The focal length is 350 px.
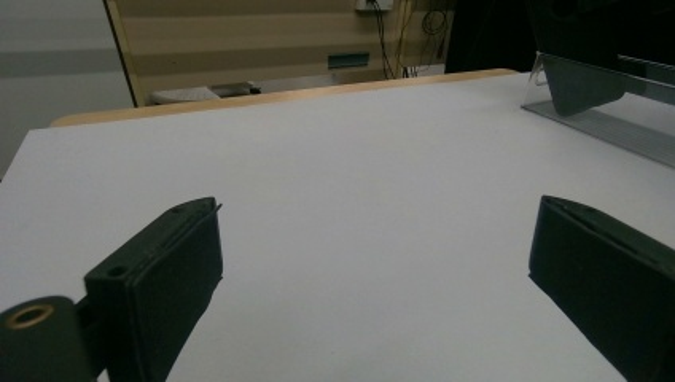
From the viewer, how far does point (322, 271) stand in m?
0.211

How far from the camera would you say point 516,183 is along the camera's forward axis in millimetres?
306

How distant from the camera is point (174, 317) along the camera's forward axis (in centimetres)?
7.1

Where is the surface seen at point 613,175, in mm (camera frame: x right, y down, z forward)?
(261, -15, 324)

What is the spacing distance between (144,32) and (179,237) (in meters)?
1.414

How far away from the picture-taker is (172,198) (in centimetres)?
26.7

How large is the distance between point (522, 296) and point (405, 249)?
2.91 inches

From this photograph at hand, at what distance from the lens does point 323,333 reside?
6.94 inches

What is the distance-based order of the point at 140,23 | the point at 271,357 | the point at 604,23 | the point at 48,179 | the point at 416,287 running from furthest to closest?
the point at 140,23 → the point at 604,23 → the point at 48,179 → the point at 416,287 → the point at 271,357

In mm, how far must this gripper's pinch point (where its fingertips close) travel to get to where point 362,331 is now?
92

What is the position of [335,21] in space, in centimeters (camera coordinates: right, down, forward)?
(-1.3, -72.9, 147.8)

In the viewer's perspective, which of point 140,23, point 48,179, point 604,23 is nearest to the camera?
point 48,179

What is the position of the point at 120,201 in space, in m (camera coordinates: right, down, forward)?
(-0.165, 0.008, 0.260)

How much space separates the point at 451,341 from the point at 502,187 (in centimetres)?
17.1

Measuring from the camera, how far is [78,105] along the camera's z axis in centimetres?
119.4

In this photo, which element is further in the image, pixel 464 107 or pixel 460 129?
pixel 464 107

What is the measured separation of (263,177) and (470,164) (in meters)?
0.194

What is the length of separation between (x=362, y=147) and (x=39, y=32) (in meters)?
1.252

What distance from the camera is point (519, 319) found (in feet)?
0.616

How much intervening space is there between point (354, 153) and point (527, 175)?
0.533ft

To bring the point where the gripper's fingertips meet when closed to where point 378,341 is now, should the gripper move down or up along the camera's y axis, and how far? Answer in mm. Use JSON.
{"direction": "down", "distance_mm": 68}

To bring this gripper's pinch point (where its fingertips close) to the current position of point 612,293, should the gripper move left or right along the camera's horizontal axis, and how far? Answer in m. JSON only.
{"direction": "right", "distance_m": 0.049}

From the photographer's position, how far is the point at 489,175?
1.033 feet

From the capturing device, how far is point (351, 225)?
24.8 cm

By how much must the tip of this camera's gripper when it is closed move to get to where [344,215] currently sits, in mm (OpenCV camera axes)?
(-5, 11, 144)

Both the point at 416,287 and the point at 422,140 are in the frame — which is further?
the point at 422,140

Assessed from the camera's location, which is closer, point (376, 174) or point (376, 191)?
point (376, 191)
